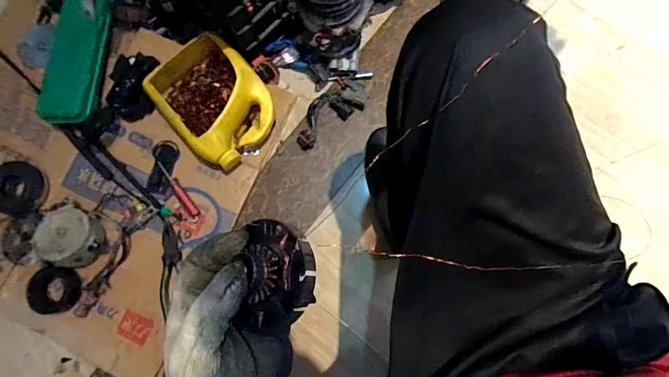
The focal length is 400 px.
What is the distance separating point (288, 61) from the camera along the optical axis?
88.4 cm

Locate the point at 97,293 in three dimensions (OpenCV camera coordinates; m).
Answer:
(-0.468, 0.207, 0.794)

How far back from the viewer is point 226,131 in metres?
0.760

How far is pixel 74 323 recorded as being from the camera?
725 mm

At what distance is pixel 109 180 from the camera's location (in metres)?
0.871

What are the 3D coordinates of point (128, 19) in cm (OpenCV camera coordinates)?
(-46.2, -37.9, 90.2)

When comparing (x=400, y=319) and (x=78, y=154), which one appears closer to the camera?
(x=400, y=319)

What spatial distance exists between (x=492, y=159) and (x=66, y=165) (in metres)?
0.910

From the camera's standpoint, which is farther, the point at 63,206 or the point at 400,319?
the point at 63,206

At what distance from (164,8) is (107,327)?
700 millimetres

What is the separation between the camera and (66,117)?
0.880 m

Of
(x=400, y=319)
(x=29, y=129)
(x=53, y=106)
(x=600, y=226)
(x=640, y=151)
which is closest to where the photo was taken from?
(x=600, y=226)

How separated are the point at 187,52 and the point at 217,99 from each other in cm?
11.7

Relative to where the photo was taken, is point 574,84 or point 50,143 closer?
point 574,84

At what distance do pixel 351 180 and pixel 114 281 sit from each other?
0.516 m

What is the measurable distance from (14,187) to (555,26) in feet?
3.905

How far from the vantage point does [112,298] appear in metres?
0.800

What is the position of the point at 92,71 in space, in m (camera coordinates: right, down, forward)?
(-0.528, -0.256, 0.879)

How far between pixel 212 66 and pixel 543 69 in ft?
2.265

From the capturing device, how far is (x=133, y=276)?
0.807 metres

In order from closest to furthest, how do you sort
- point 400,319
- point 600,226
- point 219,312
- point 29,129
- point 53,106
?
point 219,312 → point 600,226 → point 400,319 → point 53,106 → point 29,129

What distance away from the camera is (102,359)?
2.454 ft

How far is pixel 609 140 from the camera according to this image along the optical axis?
77.9cm
